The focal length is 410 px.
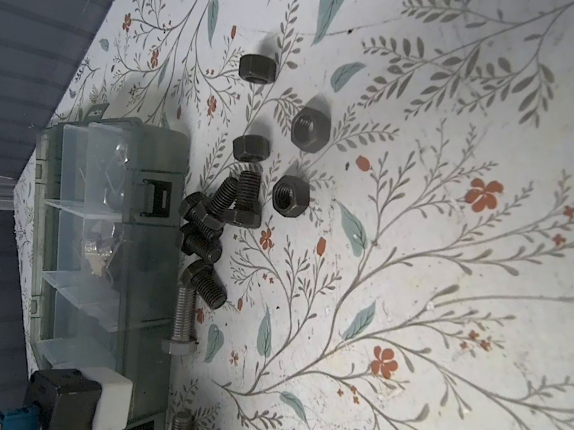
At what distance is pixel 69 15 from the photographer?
51.6cm

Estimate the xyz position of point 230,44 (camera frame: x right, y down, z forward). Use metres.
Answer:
(-0.041, -0.114, 0.305)

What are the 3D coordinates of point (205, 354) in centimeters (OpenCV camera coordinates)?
(-6.4, 10.3, 31.8)

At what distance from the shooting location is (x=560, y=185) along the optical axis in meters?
0.154

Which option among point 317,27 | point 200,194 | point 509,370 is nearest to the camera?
point 509,370

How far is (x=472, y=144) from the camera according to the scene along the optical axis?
0.586 ft

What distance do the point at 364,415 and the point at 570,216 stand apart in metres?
0.132

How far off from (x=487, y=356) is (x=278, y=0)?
22.7 cm

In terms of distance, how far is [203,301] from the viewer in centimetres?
32.2

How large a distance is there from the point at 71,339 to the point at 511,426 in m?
0.390

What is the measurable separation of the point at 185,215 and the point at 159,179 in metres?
0.039

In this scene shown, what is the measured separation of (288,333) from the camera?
254 millimetres

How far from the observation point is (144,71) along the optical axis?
1.316 ft

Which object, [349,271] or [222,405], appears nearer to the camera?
[349,271]

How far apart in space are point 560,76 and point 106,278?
34.1 cm

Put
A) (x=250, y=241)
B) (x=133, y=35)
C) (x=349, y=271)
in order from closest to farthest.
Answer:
1. (x=349, y=271)
2. (x=250, y=241)
3. (x=133, y=35)

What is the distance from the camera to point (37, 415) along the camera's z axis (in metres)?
0.205

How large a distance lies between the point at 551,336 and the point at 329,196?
4.87 inches

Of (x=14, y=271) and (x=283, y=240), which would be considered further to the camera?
(x=14, y=271)

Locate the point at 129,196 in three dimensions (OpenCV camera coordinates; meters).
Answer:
(-0.117, -0.012, 0.309)

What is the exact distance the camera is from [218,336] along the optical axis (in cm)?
30.5

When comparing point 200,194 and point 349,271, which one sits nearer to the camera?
point 349,271

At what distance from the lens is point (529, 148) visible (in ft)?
0.533
